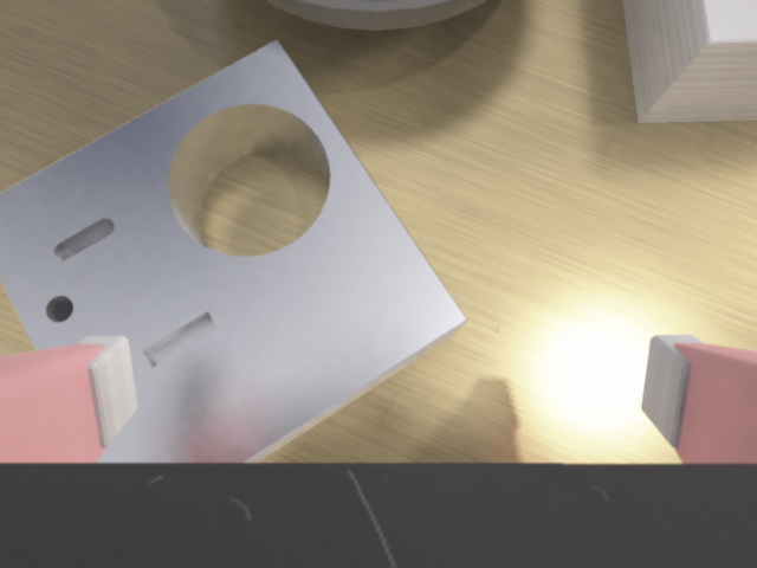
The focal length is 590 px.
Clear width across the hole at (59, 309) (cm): 0.7
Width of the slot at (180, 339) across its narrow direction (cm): 0.5
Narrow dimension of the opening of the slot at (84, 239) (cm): 0.5
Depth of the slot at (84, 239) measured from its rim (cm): 1.0
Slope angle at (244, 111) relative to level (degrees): 90
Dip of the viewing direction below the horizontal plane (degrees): 77
